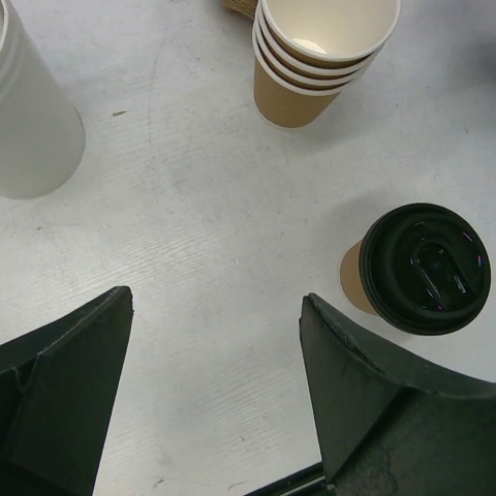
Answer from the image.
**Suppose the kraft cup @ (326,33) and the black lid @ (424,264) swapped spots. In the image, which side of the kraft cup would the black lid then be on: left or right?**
Left.

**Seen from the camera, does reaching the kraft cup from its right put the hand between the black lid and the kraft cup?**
Yes.

